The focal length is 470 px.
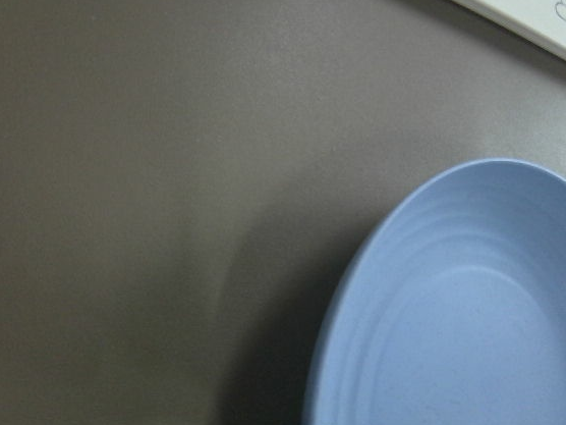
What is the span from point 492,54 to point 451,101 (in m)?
0.047

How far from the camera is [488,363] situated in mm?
219

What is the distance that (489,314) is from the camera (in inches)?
8.78

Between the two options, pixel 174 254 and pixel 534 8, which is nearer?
pixel 174 254

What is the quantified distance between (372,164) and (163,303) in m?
0.108

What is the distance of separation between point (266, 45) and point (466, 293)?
0.141 meters

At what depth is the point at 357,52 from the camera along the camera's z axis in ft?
0.711

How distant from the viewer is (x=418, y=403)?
7.69 inches

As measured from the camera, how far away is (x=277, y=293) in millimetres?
182

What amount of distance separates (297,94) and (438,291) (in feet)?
0.344

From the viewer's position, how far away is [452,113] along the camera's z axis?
0.238 m

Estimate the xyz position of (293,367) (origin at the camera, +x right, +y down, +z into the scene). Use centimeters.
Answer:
(0.4, 5.8, 18.0)

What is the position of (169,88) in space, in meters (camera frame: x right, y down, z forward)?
(-0.042, -0.046, 0.175)

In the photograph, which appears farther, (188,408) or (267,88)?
(267,88)

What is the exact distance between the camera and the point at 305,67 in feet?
0.664

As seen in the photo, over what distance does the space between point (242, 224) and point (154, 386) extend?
63 millimetres

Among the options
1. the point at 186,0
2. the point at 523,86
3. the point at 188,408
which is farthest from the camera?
the point at 523,86

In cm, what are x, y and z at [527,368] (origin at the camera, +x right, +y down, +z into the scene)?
(11.7, 7.5, 23.0)

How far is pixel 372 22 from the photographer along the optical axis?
0.732ft

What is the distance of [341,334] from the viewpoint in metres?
0.173

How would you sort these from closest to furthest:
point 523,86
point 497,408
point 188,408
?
point 188,408 < point 497,408 < point 523,86

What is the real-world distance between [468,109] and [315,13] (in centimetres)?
9.5

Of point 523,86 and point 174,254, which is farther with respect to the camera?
point 523,86
